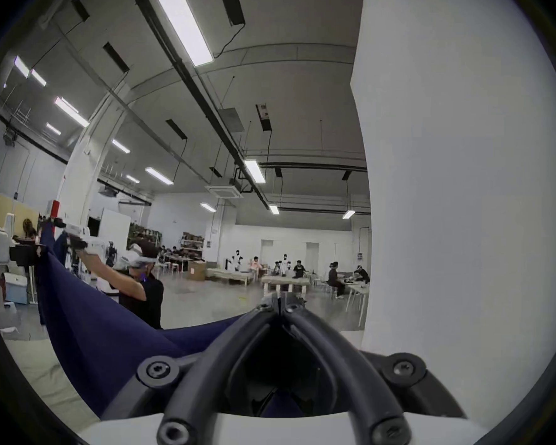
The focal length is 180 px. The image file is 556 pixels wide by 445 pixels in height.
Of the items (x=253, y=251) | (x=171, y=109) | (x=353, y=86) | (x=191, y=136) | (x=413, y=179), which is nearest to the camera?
(x=413, y=179)

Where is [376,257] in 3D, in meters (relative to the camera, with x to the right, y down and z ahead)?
(0.583, 0.211, 0.943)

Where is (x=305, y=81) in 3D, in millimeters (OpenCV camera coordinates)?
(653, -3381, 3372)

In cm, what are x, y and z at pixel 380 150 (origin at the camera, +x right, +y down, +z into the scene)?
(61.8, -43.2, 89.8)

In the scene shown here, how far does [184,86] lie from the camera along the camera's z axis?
338.5cm

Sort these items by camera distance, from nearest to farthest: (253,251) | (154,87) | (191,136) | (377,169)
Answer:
1. (377,169)
2. (154,87)
3. (191,136)
4. (253,251)

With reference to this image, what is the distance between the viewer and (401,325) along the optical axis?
548 millimetres

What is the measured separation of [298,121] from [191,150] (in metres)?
4.565

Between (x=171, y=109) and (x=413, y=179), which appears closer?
(x=413, y=179)

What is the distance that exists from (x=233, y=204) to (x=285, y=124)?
16.530ft

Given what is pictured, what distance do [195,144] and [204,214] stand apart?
4070 millimetres

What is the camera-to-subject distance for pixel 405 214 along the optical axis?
656 millimetres

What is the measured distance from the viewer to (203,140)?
19.219 feet

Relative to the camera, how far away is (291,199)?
9.539 m

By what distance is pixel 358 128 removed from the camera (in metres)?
4.641

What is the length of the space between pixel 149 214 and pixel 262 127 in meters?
9.058

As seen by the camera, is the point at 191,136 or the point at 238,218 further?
the point at 238,218

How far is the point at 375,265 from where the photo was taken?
948 mm

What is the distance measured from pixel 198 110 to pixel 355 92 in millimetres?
4926

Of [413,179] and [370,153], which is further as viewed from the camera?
[370,153]

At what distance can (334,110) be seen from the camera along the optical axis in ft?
13.662

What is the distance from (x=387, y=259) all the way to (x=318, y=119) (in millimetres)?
5047

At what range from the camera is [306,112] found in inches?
173.52
